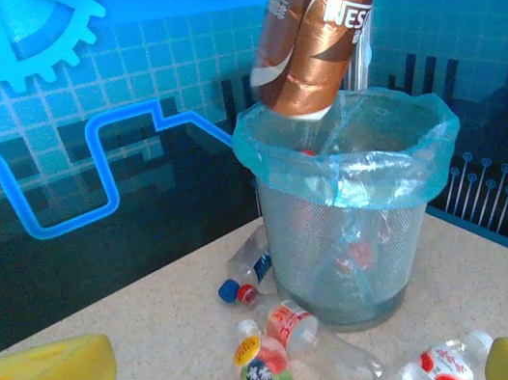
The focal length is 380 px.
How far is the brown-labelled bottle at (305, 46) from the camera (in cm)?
23.9
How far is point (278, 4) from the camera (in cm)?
21.9
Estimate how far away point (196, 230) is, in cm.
71.8
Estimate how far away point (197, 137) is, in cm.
64.6
